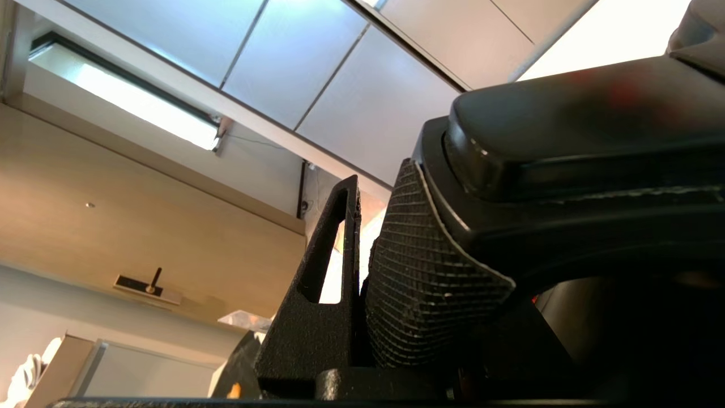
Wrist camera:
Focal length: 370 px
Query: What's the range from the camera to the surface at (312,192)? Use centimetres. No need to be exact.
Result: 381 centimetres
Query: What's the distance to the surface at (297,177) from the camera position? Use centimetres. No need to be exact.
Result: 428 centimetres
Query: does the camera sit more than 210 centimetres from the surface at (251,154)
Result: yes
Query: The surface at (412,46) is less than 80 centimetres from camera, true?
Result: no
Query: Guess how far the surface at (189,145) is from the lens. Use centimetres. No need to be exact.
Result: 348 centimetres
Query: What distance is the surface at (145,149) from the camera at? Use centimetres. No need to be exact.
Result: 291 centimetres
